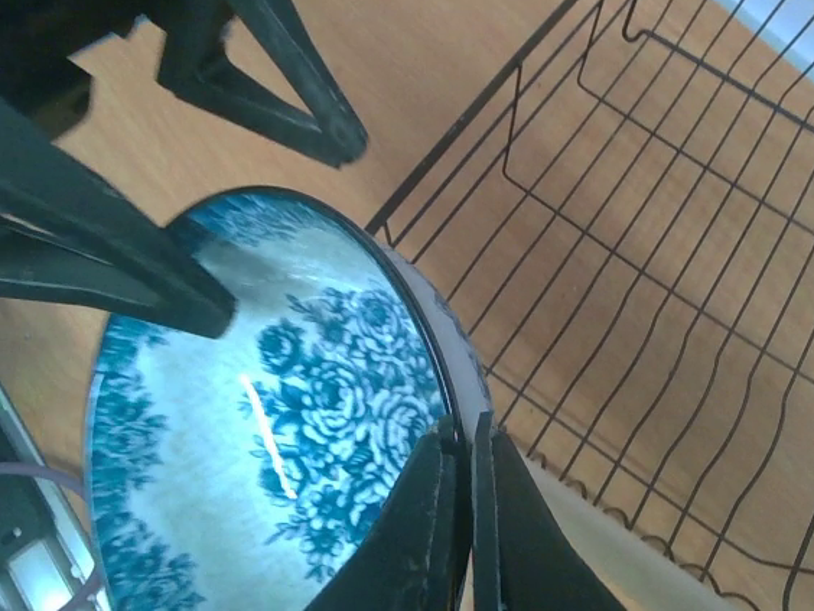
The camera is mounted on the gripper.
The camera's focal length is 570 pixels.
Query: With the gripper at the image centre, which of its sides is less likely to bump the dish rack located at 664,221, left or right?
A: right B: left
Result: B
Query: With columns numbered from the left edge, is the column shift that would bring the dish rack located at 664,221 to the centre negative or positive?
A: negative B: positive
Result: A
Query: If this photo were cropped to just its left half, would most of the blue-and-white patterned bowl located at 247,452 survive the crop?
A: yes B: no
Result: A
